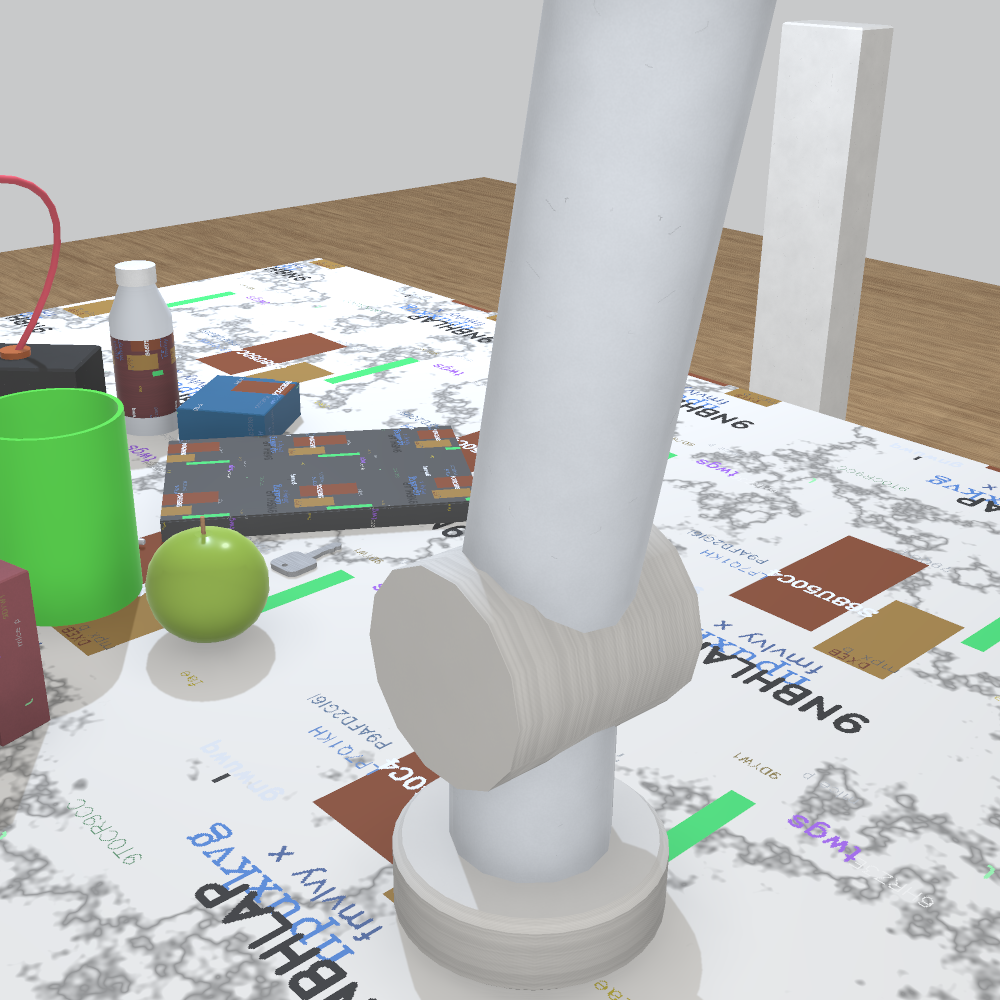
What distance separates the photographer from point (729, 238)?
19.017 feet

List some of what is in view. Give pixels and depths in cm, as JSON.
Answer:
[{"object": "key", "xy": [301, 560], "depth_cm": 84.1}, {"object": "book", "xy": [316, 481], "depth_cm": 92.9}]

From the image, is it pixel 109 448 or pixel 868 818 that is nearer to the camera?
pixel 868 818

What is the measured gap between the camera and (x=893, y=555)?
0.866m

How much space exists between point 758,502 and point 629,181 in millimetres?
587

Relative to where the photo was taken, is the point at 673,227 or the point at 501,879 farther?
the point at 501,879

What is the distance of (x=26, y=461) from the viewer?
0.727 metres

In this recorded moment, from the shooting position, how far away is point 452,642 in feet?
1.543

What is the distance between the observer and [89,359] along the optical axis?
3.519 ft

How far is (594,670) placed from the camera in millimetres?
473

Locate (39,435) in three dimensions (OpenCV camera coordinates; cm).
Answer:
(-27.8, -3.9, 80.6)

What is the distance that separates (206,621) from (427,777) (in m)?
0.164

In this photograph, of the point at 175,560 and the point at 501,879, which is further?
the point at 175,560

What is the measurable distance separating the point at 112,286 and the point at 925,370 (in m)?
2.901

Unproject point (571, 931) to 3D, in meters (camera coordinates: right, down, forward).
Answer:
(0.027, 0.162, 0.499)

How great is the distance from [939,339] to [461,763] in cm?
427.6

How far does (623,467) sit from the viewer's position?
0.435m

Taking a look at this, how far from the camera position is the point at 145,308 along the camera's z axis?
3.317ft
